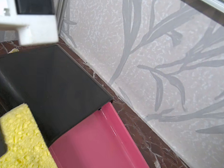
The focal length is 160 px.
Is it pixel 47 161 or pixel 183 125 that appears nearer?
pixel 47 161

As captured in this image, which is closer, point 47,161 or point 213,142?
point 47,161

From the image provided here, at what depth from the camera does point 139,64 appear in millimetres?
627

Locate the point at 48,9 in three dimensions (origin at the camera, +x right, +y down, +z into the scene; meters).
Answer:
(-0.051, -0.056, 0.127)

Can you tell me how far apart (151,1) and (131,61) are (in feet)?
0.620

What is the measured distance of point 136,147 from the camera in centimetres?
35.7

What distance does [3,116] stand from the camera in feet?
0.427

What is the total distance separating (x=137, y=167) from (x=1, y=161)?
30.7 cm

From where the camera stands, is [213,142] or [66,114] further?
[213,142]

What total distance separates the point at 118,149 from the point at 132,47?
15.02 inches

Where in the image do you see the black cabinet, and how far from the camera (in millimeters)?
[54,81], 296 millimeters

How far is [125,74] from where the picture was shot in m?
0.668

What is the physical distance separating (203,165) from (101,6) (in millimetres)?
652

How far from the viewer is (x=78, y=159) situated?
0.930ft

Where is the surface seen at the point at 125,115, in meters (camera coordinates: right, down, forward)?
(0.047, 0.109, 0.604)

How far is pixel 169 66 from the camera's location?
1.879ft

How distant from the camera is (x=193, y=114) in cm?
56.5

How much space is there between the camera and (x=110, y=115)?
1.182 ft
